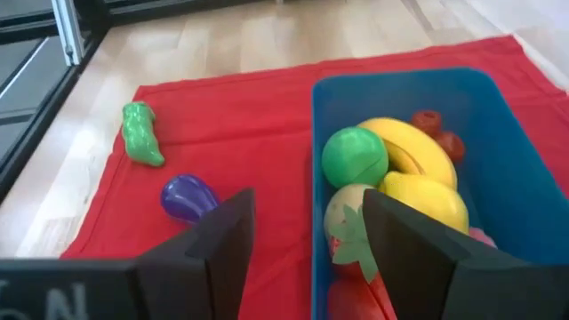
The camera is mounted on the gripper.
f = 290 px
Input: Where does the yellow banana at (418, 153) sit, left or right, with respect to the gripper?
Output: Hmm, right.
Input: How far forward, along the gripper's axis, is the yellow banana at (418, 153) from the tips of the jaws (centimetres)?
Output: Roughly 10.1cm.
